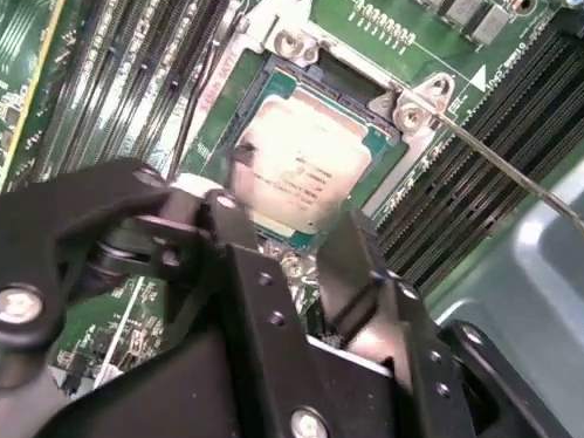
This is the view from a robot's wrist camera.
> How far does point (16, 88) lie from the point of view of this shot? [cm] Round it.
14 cm
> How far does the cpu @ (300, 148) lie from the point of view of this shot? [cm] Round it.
15 cm
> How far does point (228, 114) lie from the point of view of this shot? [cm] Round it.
15 cm
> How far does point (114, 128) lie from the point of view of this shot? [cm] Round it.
15 cm
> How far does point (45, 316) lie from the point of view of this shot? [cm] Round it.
6 cm
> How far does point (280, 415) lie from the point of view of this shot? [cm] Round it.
6 cm
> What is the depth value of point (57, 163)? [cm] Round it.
15 cm
